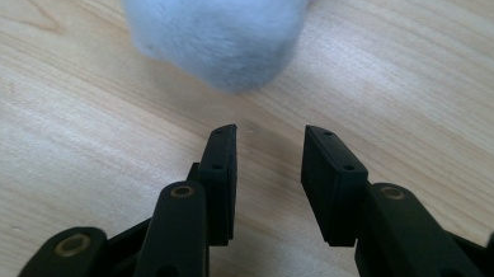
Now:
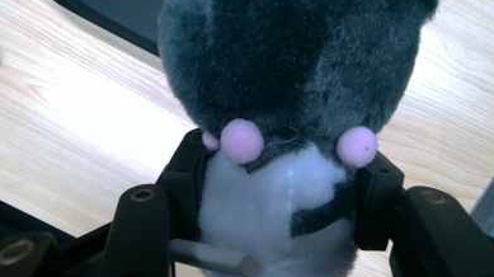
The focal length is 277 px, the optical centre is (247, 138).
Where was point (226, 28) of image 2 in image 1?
moved
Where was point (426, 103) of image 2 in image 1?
out of view
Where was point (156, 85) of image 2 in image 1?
out of view
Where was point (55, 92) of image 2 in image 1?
out of view
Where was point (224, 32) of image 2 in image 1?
moved
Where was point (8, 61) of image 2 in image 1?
out of view
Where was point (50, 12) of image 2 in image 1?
out of view
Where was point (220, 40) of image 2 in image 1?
moved
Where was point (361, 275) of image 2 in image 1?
hidden
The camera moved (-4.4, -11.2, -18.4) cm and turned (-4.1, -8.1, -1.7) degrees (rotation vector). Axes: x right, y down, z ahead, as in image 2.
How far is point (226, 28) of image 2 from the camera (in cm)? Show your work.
Same point in image 1: it moved, so can't triangulate
Depth: about 6.7 cm
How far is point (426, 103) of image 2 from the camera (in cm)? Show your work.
Same point in image 1: out of view, so can't triangulate
Depth: about 27.3 cm
